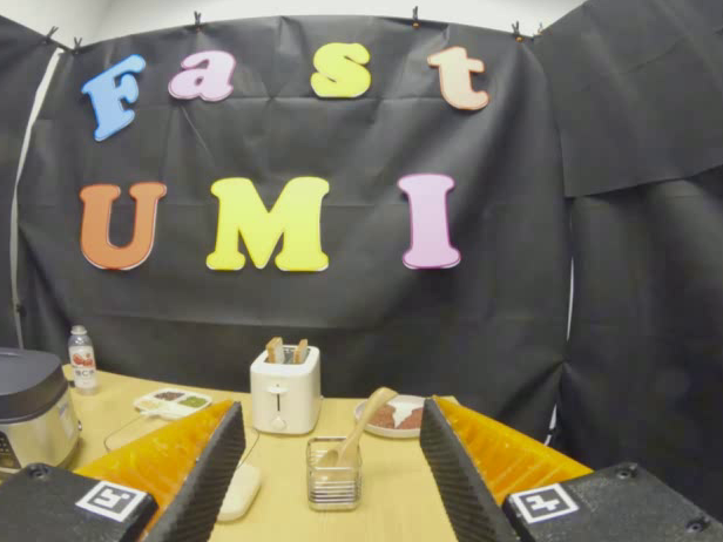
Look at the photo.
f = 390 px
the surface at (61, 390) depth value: 426 mm
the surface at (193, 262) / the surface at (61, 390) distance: 640 mm
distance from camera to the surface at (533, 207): 1080 mm
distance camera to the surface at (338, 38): 1136 mm
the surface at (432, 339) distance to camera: 1055 mm
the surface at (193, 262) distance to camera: 1015 mm
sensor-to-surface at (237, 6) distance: 1120 mm
